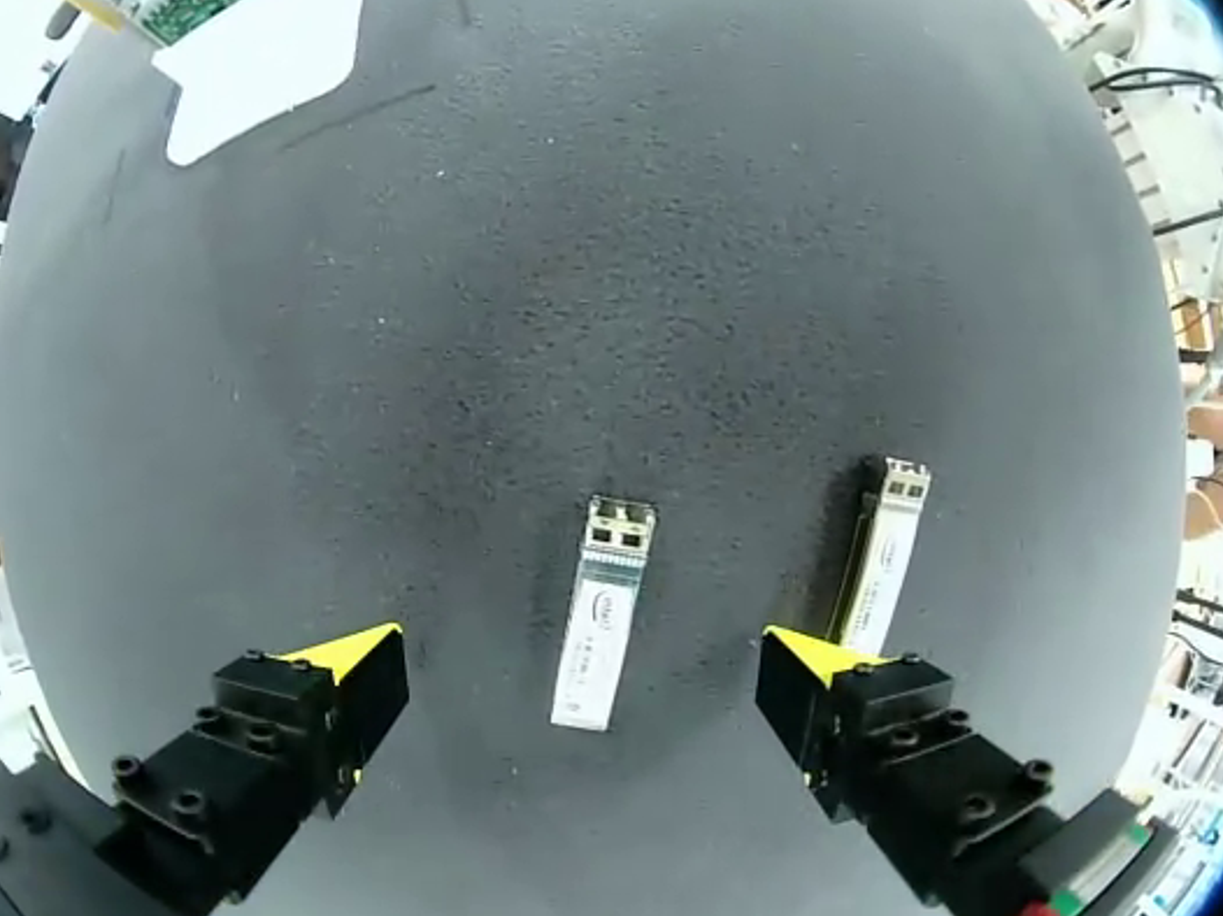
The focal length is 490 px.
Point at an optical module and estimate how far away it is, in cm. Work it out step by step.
Position in the image: (603, 612)
Endpoints: (569, 608), (631, 620)
Size in the image = √((631 − 569)² + (620 − 608)²) = 63 px
Physical size ≈ 1.4 cm
Distance from the camera = focal length × physical size / size in the image = 490 × 1.4 / 63 = 10.9 cm
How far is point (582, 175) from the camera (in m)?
0.108
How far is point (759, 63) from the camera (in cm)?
10.4
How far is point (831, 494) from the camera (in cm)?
10.9
